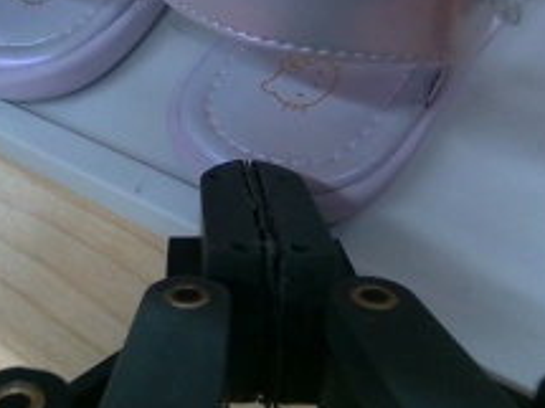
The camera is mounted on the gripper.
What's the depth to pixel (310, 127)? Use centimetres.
12.5 centimetres
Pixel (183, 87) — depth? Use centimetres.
13.3 centimetres
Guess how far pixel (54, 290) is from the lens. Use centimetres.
12.2 centimetres
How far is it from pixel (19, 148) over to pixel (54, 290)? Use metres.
0.037 metres
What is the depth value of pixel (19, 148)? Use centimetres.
13.0 centimetres
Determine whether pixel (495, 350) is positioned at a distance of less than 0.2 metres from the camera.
Yep
